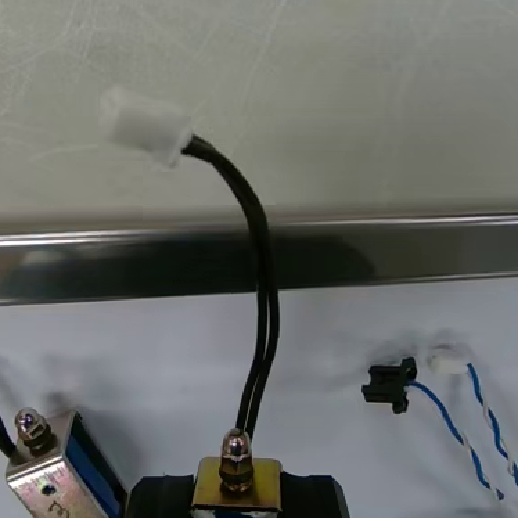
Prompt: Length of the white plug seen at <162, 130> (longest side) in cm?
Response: 2

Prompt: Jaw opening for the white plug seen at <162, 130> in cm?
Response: 1

